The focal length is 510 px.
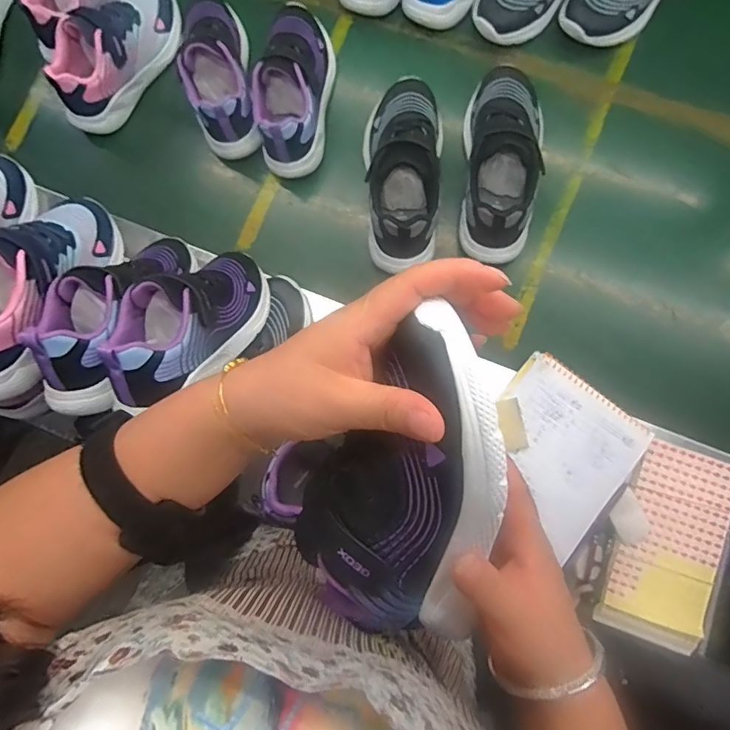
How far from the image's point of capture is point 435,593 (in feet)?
0.885

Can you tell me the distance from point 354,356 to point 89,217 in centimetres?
44.4

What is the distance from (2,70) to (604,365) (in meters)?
0.899

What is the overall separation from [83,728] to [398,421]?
15.2 centimetres

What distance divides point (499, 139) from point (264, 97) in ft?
0.916

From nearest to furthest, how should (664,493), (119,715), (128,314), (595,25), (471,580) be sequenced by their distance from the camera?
(119,715), (471,580), (128,314), (664,493), (595,25)

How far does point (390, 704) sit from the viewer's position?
7.26 inches

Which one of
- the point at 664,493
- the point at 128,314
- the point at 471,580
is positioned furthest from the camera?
the point at 664,493

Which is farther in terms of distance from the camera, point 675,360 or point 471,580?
point 675,360

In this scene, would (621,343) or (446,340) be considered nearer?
(446,340)

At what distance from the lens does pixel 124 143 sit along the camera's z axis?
0.686 metres

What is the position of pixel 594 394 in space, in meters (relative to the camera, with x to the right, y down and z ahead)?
(0.251, 0.032, 0.550)

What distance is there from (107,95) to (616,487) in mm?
745

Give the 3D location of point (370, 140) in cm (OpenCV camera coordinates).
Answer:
(0.7, -27.0, 60.4)

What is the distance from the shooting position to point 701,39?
86.2 centimetres

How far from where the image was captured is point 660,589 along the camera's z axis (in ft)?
1.716

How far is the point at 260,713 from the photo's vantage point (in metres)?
0.195

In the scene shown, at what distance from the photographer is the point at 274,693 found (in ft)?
0.671

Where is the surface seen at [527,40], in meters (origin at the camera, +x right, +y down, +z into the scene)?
(0.205, -0.409, 0.624)

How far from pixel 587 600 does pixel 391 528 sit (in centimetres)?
39.2

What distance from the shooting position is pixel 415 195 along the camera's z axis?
56.1cm

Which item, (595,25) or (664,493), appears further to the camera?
(595,25)

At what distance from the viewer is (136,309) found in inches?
17.57
